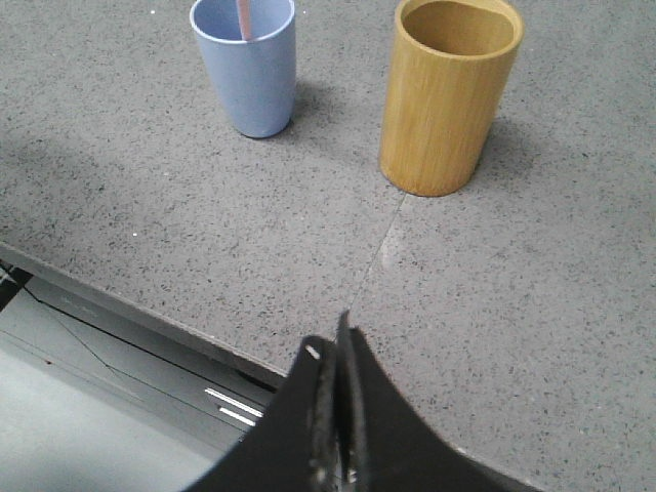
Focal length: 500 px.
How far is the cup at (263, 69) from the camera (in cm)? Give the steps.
True span ≈ 6.9 cm
Edge pixels: (207, 69), (295, 69)
Apparent span = 295 - 207 = 88 px
Distance from the camera = focal length × true span / apparent span = 500 × 6.9 / 88 = 39.2 cm
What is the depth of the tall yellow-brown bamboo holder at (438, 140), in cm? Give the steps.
True span ≈ 7.5 cm
Edge pixels: (387, 89), (498, 102)
Apparent span = √((498 - 387)² + (102 - 89)²) = 112 px
Distance from the camera = focal length × true span / apparent span = 500 × 7.5 / 112 = 33.5 cm
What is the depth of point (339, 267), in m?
0.373
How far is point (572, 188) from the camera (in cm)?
41.3
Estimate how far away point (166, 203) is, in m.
0.411
